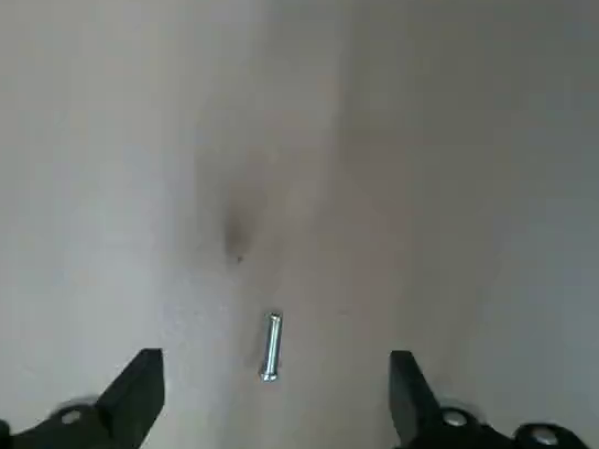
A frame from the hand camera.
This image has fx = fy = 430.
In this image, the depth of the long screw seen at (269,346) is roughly 214 mm.
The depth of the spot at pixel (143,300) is 210 mm.
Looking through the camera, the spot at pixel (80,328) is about 213 mm away.
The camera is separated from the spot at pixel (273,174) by 196 mm.
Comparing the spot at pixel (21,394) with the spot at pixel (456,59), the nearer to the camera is the spot at pixel (456,59).
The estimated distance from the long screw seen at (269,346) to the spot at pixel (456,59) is 159 mm.
